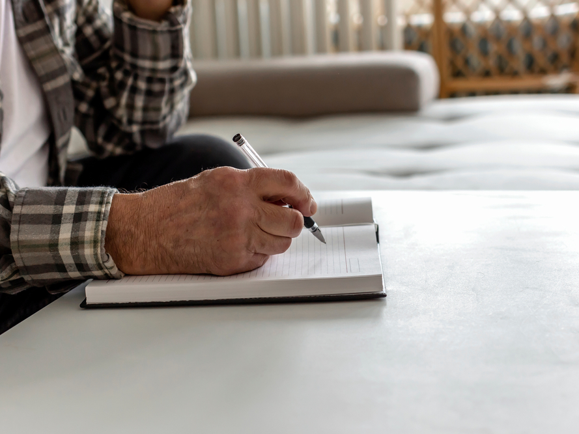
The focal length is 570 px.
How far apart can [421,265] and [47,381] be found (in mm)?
282

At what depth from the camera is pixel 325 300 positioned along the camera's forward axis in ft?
1.30

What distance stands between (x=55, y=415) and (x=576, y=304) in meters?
0.32

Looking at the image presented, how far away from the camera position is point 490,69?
2678 millimetres

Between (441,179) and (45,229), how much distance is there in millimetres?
619

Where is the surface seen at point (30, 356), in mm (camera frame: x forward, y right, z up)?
(352, -162, -87)

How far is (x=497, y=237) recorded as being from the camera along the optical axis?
51 centimetres

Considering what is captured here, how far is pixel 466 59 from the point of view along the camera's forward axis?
2.70 m

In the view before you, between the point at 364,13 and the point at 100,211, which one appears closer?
the point at 100,211

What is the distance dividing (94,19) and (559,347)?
65 cm

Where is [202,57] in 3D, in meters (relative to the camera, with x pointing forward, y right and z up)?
(2.23, -0.34, 0.63)

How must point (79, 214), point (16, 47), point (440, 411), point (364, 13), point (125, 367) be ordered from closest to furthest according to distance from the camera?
point (440, 411) < point (125, 367) < point (79, 214) < point (16, 47) < point (364, 13)

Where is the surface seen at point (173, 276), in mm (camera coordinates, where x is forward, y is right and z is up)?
(428, -88, -45)

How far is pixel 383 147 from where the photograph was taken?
118 cm

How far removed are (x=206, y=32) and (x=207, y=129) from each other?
0.88 meters

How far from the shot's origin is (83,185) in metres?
0.72

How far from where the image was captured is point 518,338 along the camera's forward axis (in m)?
0.33

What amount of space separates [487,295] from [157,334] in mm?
225

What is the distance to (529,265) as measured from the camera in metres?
0.44

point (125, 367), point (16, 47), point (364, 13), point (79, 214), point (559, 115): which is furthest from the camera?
point (364, 13)

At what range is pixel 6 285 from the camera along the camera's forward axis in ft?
1.40

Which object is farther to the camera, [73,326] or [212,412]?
[73,326]

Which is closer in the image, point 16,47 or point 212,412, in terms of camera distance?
point 212,412
